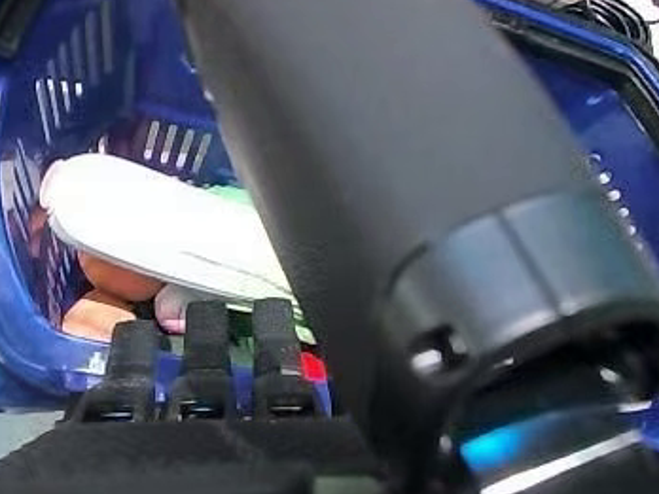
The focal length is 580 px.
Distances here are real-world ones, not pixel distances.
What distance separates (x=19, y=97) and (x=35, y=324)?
0.12 metres

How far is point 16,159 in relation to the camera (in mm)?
267

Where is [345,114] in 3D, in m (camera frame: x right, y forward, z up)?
(0.002, 0.068, 0.016)

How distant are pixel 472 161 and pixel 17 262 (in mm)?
210

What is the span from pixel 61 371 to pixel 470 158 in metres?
0.19

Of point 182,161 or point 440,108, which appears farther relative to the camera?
point 182,161

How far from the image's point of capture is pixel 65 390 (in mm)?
200

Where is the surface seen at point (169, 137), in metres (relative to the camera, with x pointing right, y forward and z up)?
(-0.129, 0.455, 0.090)

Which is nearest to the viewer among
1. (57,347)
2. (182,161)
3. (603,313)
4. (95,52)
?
(603,313)

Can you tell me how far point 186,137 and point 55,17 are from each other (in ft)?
0.59

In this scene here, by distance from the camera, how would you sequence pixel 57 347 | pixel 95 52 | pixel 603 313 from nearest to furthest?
pixel 603 313 < pixel 57 347 < pixel 95 52

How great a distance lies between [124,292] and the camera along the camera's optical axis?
423 mm

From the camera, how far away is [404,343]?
2.30 inches

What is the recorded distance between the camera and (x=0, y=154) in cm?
24.2

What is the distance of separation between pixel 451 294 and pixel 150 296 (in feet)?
1.31

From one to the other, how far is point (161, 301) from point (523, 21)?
31.8cm

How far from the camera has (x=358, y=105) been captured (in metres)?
0.07

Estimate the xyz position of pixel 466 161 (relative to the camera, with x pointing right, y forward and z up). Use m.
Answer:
(0.014, 0.064, 0.009)

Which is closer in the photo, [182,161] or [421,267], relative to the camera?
[421,267]

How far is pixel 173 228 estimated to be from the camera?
1.146 feet

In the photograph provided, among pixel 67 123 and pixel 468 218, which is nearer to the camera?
pixel 468 218

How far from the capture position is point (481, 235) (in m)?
0.06

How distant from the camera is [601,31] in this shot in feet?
1.42
